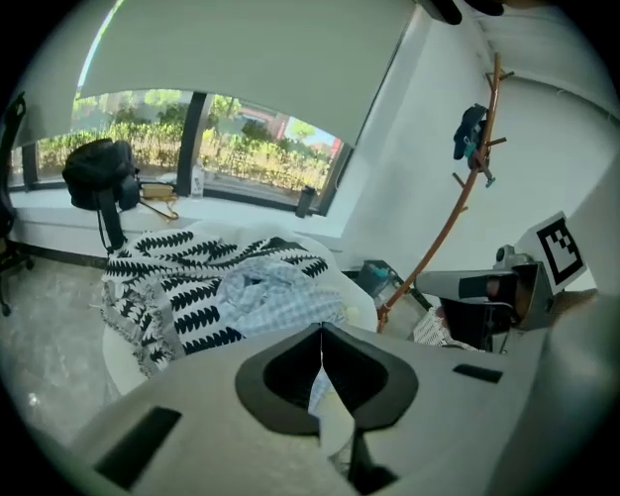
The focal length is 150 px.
The distance from the camera to point <346, 350> is 7 cm.
The distance from the camera to point <313, 211> is 106 cm.
In terms of distance to the camera, between point <294, 323> and point <303, 142> the larger belongs to point <303, 142>.
The camera is separated from point <238, 259> by 46 cm.
The distance from the camera to point <262, 296> is 35 cm.
